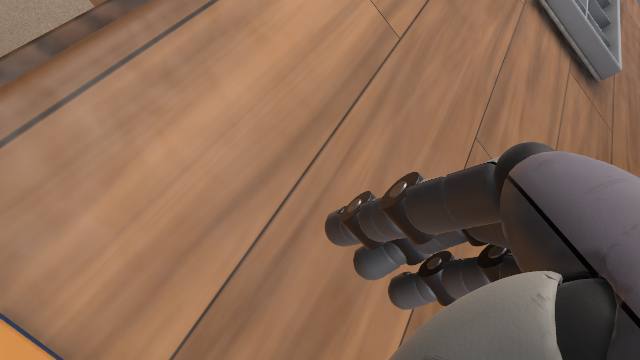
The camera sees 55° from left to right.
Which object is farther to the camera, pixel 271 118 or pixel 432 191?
pixel 271 118

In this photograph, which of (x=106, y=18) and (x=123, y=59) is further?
(x=106, y=18)

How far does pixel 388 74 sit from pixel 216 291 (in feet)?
0.996

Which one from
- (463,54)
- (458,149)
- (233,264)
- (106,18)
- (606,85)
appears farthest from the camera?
(606,85)

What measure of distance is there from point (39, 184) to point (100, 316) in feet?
0.227

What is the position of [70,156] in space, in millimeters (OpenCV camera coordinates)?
(-126, -12, 309)

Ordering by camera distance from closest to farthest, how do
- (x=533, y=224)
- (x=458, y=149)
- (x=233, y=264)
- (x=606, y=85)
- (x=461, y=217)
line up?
(x=533, y=224)
(x=461, y=217)
(x=233, y=264)
(x=458, y=149)
(x=606, y=85)

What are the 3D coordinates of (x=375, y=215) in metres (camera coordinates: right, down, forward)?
(0.014, 0.009, 0.159)

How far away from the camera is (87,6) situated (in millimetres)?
1307

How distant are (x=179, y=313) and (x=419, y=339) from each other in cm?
25.2

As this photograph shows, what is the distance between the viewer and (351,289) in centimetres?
41.6

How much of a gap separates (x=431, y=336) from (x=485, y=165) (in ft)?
0.172

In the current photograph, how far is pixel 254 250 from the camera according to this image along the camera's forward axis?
369mm

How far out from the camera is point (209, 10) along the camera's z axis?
0.428m

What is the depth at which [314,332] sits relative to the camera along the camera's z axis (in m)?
0.377

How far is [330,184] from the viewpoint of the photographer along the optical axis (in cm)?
44.5

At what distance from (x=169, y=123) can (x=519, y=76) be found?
576mm

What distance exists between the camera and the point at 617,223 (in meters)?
0.083

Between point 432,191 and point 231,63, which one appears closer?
point 432,191

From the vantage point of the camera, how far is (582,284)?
0.260 ft

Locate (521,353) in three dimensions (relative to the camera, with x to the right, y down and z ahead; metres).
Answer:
(0.024, 0.021, 0.074)

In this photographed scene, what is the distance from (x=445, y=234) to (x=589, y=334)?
0.316 feet

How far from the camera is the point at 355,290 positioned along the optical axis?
1.372ft
